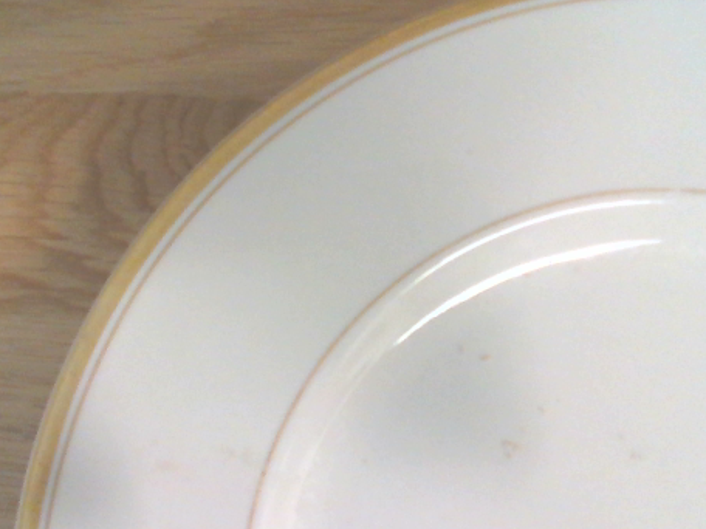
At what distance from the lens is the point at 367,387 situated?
0.190 metres

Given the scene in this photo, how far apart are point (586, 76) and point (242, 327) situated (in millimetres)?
82

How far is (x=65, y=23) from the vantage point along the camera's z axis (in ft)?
0.648

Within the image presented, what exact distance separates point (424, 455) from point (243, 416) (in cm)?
3.8

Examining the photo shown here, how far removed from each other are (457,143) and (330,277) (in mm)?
36

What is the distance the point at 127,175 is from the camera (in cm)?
19.5

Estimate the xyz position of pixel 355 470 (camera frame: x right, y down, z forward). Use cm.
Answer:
(0.0, 4.2, 18.9)

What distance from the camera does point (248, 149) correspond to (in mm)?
180

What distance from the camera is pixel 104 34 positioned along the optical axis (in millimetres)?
198

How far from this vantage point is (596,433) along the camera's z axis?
0.632 ft

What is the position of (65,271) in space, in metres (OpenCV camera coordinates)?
(-0.060, 0.001, 0.193)

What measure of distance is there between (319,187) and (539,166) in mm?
44

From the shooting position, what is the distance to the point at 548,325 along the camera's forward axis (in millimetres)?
194

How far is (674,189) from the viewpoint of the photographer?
0.191 meters

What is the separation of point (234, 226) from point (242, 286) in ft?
0.039

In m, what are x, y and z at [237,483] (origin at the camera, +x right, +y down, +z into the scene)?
(-0.022, 0.043, 0.180)

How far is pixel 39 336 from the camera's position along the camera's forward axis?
0.192 m

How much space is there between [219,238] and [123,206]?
0.090 feet
